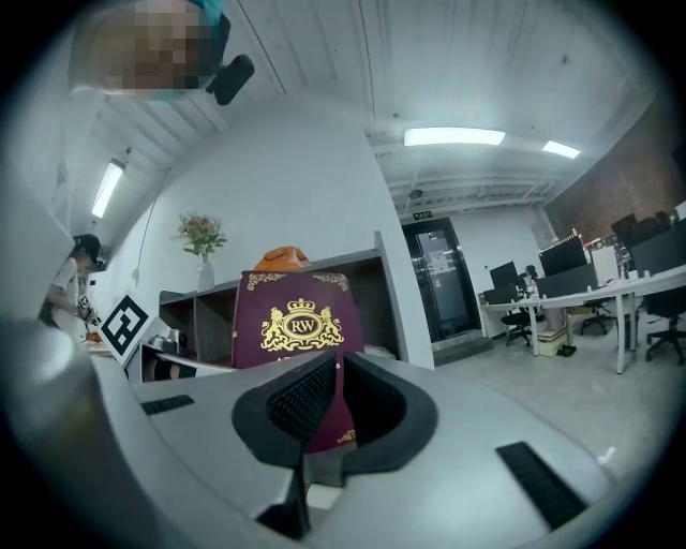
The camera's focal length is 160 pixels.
In this image, pixel column 272, row 312 is behind pixel column 293, row 381 by roughly 14.3 cm.
In this image, the depth of pixel column 376, row 321 is roughly 41.7 cm.
Pixel column 437, row 397 sits 4.8 cm from the camera.
Between pixel column 385, row 334 and pixel column 403, row 377, the one closer to the camera is pixel column 403, row 377.
Pixel column 385, row 389 sits 6.3 cm from the camera.
A straight line from pixel column 385, row 334 to pixel column 293, row 381 would be 38.2 cm long.
